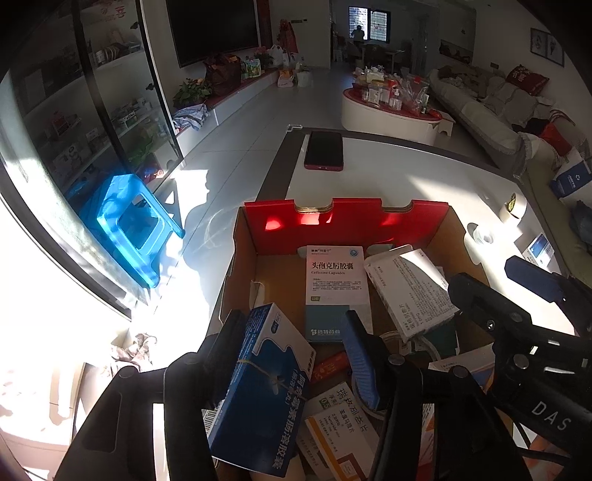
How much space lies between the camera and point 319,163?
0.39 meters

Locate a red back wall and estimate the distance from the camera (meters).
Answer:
(344, 225), 0.241 meters

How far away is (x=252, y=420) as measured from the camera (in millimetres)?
109

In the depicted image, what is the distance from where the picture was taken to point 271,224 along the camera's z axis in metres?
0.24

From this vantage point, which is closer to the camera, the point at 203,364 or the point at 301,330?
the point at 203,364

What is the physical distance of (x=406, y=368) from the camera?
0.218 ft

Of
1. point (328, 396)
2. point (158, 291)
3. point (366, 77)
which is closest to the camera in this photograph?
point (328, 396)

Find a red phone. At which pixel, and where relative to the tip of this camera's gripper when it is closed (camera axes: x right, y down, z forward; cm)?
(325,151), offset (6.6, -24.1, 29.0)

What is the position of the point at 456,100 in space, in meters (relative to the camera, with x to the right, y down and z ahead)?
(1.895, -1.774, 1.631)

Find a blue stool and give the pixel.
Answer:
[129,225]

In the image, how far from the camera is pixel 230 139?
1594mm

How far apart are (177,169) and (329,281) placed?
1.52m

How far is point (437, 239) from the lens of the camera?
0.794ft

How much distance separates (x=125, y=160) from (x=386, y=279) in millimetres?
1274

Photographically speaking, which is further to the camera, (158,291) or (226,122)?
(226,122)

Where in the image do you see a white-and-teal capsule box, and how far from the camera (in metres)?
[336,288], 0.220 metres

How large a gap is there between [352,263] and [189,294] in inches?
31.59

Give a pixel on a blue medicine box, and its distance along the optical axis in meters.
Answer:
(262,384), 0.130 meters

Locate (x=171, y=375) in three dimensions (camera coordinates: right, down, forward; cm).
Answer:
(-4.3, 4.3, 6.3)

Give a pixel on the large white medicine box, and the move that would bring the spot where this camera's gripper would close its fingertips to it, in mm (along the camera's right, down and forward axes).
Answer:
(410, 288), offset (114, -1, 65)

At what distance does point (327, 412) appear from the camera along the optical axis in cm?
15.1

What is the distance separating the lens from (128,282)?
0.70 metres

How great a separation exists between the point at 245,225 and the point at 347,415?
0.21 meters
